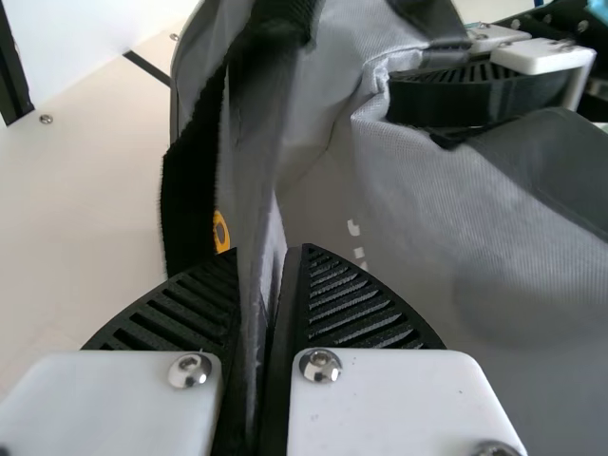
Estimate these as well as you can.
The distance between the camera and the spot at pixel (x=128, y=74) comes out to 52.9 cm.
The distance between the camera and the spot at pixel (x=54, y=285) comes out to 38.1 cm.
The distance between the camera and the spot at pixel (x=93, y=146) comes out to 46.2 cm.
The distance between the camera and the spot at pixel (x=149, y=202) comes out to 45.9 cm.
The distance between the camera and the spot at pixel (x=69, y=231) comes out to 40.9 cm.
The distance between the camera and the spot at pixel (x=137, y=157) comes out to 47.9 cm.
